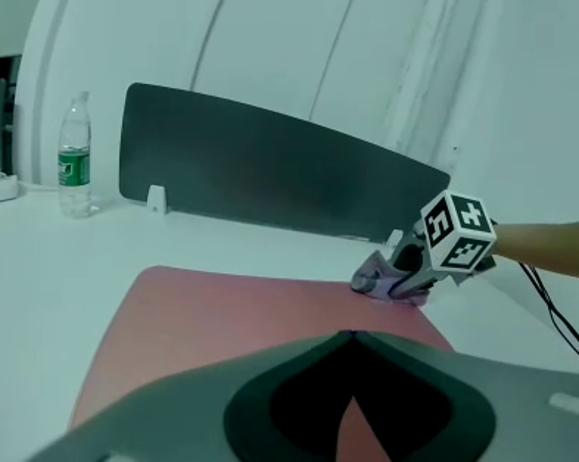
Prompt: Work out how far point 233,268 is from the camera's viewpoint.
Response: 371 millimetres

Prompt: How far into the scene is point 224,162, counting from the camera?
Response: 459 millimetres

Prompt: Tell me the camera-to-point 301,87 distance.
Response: 517 millimetres

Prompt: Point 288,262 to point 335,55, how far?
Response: 533 millimetres

